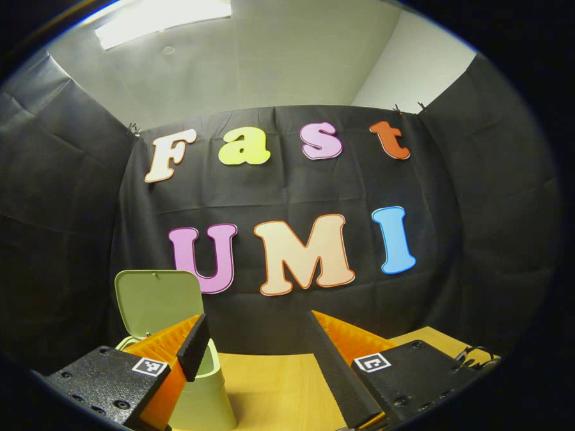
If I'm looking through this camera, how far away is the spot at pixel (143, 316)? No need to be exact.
0.30 meters
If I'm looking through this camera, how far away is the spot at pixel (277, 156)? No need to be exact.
0.81 meters
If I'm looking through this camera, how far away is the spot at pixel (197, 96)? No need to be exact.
1.65 meters
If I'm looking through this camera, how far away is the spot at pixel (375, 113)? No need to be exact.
0.86 meters
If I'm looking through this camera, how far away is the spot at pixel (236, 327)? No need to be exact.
0.64 meters
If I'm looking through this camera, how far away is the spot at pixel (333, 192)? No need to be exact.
0.76 meters
